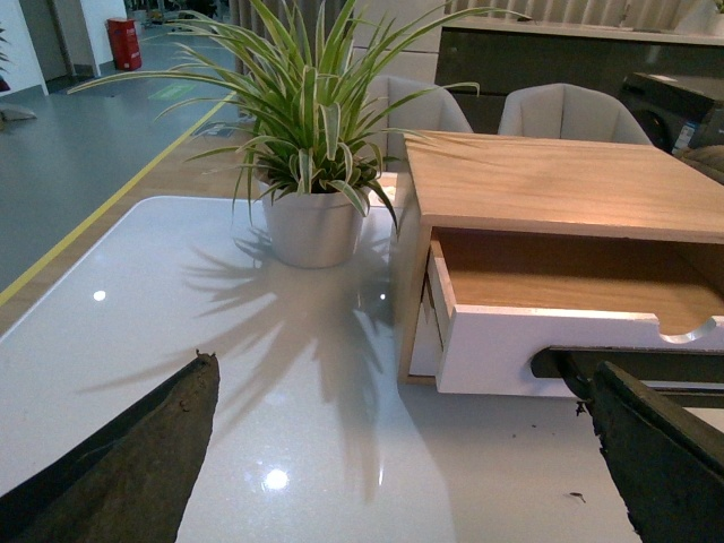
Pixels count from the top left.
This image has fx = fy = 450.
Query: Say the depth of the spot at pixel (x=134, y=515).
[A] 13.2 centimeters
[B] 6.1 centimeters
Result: [B] 6.1 centimeters
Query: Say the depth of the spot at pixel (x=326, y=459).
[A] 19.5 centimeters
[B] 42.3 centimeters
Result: [B] 42.3 centimeters
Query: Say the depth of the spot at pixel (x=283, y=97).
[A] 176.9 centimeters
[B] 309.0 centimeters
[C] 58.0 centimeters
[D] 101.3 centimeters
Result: [C] 58.0 centimeters
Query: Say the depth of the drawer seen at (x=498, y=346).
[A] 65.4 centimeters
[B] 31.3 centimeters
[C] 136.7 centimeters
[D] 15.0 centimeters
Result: [B] 31.3 centimeters
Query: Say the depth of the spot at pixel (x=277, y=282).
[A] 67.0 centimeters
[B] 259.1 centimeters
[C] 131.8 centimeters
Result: [A] 67.0 centimeters
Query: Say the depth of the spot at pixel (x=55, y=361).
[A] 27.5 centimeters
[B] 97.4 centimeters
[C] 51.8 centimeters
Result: [C] 51.8 centimeters
